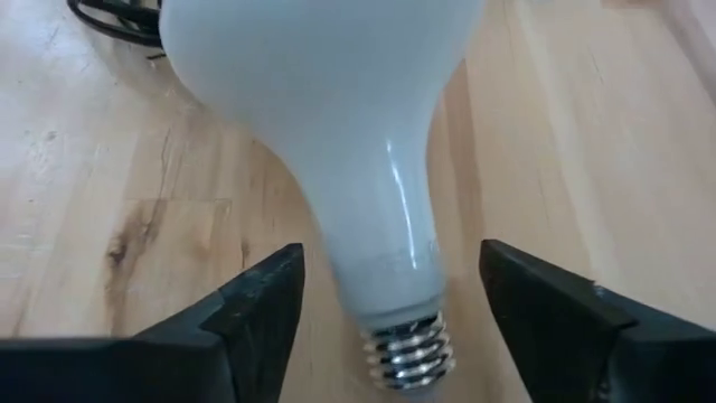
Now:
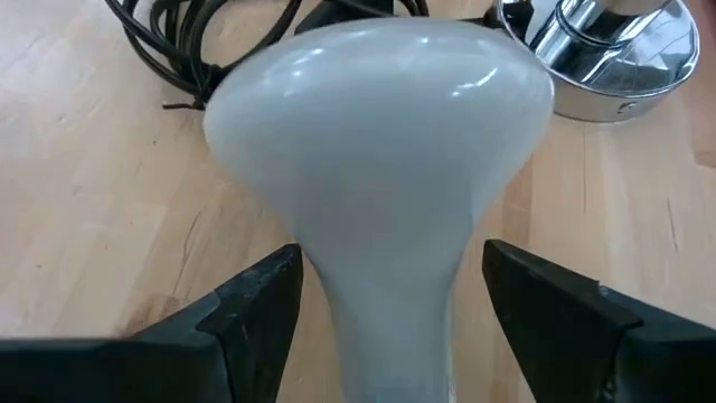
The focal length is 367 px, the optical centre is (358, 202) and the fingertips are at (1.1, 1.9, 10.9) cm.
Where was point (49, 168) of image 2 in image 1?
[22, 122]
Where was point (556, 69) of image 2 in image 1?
out of view
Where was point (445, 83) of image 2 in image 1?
out of view
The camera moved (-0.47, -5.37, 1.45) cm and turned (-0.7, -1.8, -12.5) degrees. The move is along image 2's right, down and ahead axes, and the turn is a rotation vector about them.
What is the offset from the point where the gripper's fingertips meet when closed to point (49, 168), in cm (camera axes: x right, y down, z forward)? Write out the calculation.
Match in image 1: (22, 122)
Lens distortion: small
With the camera's turn undone = (22, 122) rotated by (0.7, 1.8, 12.5) degrees = (66, 51)
Parallax in y = 51 - 168 = -117 px
Pixels from centre = 51 - 202 = -151 px
Depth = (focal length * move down - pixels from centre * move ahead) / parallax = (367 * (-5.37) - (-151) * 1.45) / (-117) = (-1970.79 - (-218.95)) / (-117) = -1751.84 / (-117) = 15.0 cm
Right of the camera ~ -12.8 cm
Down from the camera ~ -1.4 cm
Offset = (right, down, depth) - fingertips = (-12.8, -1.4, 15.0) - (1.1, 1.9, 10.9) = (-13.9, -3.3, 4.1) cm
Between the fingers? no
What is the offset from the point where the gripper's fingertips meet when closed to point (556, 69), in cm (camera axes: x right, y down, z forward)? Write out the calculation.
Match in image 1: out of view, so can't triangulate
Depth by eye ~ 16.5 cm
Right of the camera = (x - centre x) * depth / focal length = (556 - 358) * 16.5 / 367 = 8.9 cm
Down from the camera = (y - centre y) * depth / focal length = (69 - 202) * 16.5 / 367 = -6.0 cm
Offset = (right, down, depth) - fingertips = (8.9, -6.0, 16.5) - (1.1, 1.9, 10.9) = (7.8, -7.9, 5.6) cm
Between the fingers? no
